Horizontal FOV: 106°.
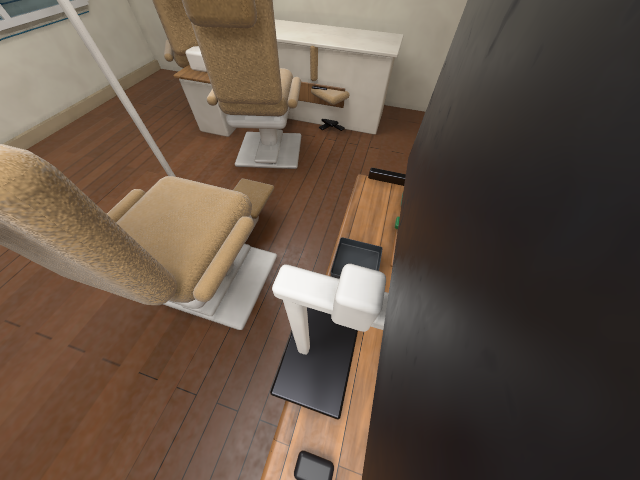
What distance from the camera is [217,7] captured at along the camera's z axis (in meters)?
1.36

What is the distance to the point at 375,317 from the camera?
11.97 inches

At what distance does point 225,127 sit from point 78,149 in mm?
1725

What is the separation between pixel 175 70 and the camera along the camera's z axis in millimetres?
4074

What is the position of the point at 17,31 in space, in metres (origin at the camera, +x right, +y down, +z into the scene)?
(-3.216, -2.217, 2.550)

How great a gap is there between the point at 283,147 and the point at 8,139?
305.2 cm

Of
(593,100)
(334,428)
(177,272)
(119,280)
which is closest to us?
(593,100)

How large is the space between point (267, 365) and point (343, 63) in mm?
2947

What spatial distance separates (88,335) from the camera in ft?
5.42

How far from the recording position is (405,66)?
10.190 ft

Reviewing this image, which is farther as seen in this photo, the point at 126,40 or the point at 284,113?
the point at 126,40

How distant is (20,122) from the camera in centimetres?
273.4

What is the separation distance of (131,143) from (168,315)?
2.39 meters

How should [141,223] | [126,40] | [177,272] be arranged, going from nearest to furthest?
[177,272] → [141,223] → [126,40]

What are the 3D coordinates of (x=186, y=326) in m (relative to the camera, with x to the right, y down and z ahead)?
(-0.945, 0.613, 1.698)

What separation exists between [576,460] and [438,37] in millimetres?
3889

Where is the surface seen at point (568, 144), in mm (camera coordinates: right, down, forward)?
(73, -28, 70)

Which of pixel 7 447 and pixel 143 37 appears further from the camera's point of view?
pixel 143 37

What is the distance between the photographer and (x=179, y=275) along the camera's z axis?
42.31 inches

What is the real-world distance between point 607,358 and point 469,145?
0.450ft

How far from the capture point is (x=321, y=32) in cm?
266.4

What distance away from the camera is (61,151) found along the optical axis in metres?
2.79
